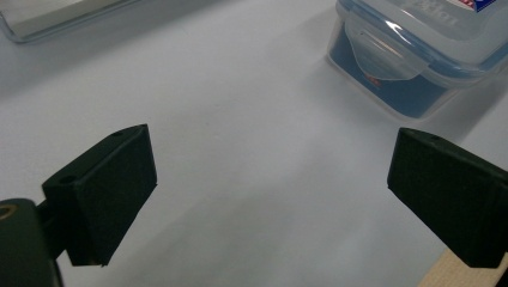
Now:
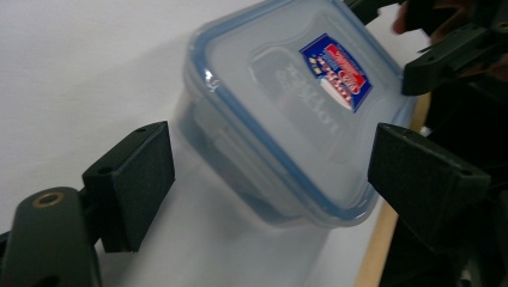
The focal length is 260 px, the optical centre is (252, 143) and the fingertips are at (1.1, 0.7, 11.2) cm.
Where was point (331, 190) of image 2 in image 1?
[455, 53]
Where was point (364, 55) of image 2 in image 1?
out of view
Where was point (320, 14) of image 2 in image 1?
out of view
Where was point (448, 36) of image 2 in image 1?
out of view
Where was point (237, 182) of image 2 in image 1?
[368, 82]
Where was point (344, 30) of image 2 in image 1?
out of view
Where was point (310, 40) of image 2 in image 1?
out of view
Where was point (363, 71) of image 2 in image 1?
out of view
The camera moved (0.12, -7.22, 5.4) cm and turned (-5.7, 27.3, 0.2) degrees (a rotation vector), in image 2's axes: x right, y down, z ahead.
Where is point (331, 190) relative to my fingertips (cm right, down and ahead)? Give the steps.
Same point in image 1: (455, 53)
Lens distortion: small
Corrected for the turn = (455, 53) rotated by (5.7, -27.3, -0.2) degrees = (304, 44)
Disparity in y = 44 − 190 = -146 px
Pixels from centre = 44 − 143 = -99 px
Depth = (focal length × move down − pixels from centre × move ahead) / disparity = (260 × (-7.22) − (-99) × 5.4) / (-146) = (-1877.2 − (-534.6)) / (-146) = -1342.6 / (-146) = 9.2 cm
Right of the camera = (x − centre x) × depth / focal length = (331 − 252) × 9.2 / 260 = 2.8 cm
Down from the camera = (y − centre y) × depth / focal length = (190 − 143) × 9.2 / 260 = 1.7 cm
From the fingertips = (right, down, depth) − fingertips = (2.8, 1.7, 9.2) − (1.1, 0.7, 11.2) = (1.7, 1.0, -2.0) cm
Between the fingers? yes
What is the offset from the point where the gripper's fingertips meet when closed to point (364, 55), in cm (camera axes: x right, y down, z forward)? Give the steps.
Same point in image 1: out of view, so can't triangulate
Depth by eye ≈ 13.3 cm
Right of the camera = (x − centre x) × depth / focal length = (364 − 252) × 13.3 / 260 = 5.7 cm
Down from the camera = (y − centre y) × depth / focal length = (55 − 143) × 13.3 / 260 = -4.5 cm
From the fingertips = (right, down, depth) − fingertips = (5.7, -4.5, 13.3) − (1.1, 0.7, 11.2) = (4.6, -5.2, 2.1) cm
Between the fingers? no
